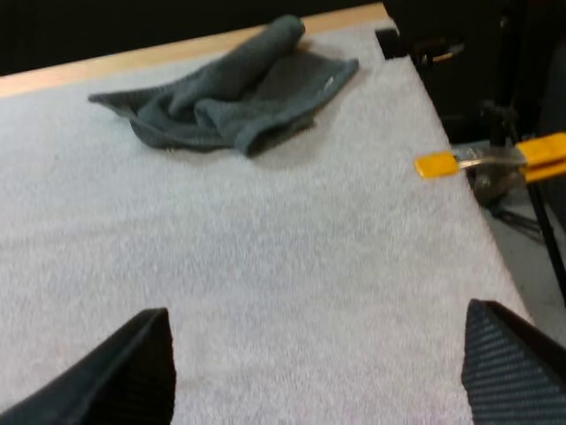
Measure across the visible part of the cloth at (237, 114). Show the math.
True span ~ 10.6 cm
Opposite edges: (215, 61), (253, 152)
Apparent span = sqrt((253 - 215)**2 + (152 - 61)**2) = 99 px
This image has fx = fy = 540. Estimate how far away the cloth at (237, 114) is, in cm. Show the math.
Depth = focal length * true span / apparent span = 540 * 10.6 / 99 = 57.8 cm
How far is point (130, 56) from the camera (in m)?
0.696
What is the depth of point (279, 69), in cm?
58.3
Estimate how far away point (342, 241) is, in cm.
44.6
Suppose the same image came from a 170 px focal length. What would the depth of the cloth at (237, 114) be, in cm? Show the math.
Depth = focal length * true span / apparent span = 170 * 10.6 / 99 = 18.2 cm
